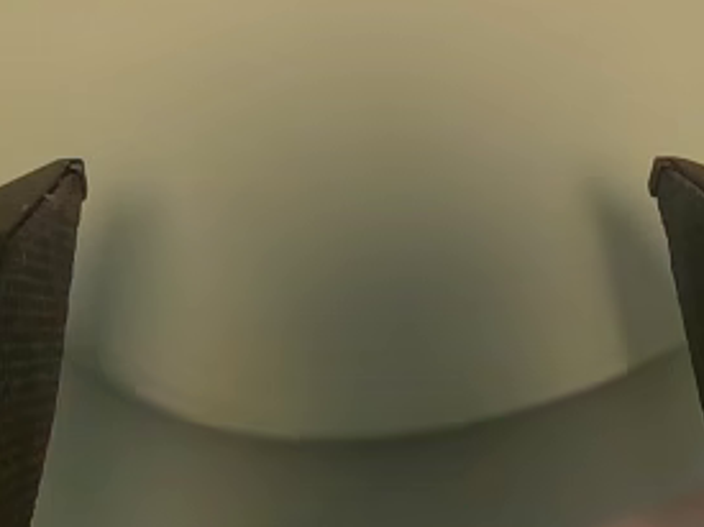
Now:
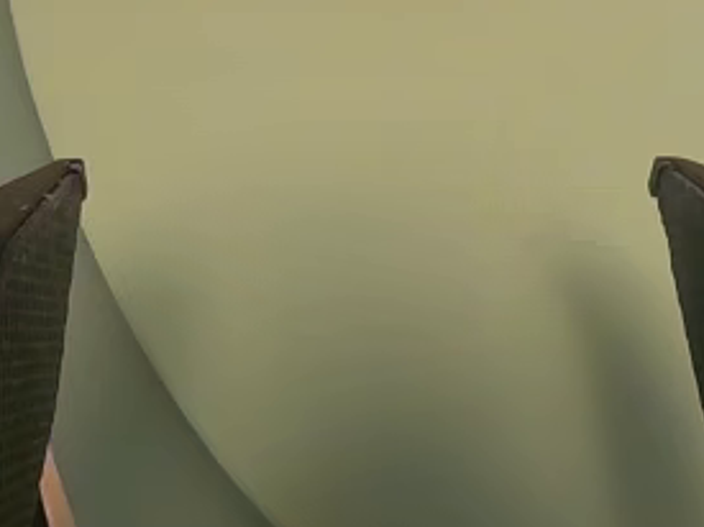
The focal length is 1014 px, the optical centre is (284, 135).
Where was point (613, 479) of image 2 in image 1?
[361, 280]
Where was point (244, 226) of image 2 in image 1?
[43, 11]
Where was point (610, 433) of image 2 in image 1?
[370, 236]
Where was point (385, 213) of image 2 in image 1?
[191, 6]
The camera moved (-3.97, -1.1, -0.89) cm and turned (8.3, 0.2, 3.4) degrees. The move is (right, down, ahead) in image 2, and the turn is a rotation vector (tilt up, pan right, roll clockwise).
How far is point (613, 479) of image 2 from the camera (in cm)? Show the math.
Match in image 1: (361, 280)
Lens distortion: small
Corrected for the turn = (361, 280) rotated by (-8.3, -0.2, -3.4) degrees = (373, 429)
Parallax in x = 373 − 613 = -240 px
Pixels from centre = 373 − 284 = 89 px
Depth = (focal length × move right − pixels from centre × move ahead) / parallax = (1014 × (-3.97) − 89 × (-0.89)) / (-240) = (-4025.58 − (-79.21)) / (-240) = -3946.37 / (-240) = 16.4 cm
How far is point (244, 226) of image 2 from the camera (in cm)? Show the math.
Match in image 1: (43, 11)
Lens distortion: small
Corrected for the turn = (43, 11) rotated by (-8.3, -0.2, -3.4) degrees = (38, 173)
Parallax in x = 38 − 244 = -206 px
Pixels from centre = 38 − 284 = -246 px
Depth = (focal length × move right − pixels from centre × move ahead) / parallax = (1014 × (-3.97) − (-246) × (-0.89)) / (-206) = (-4025.58 − 218.94) / (-206) = -4244.52 / (-206) = 20.6 cm
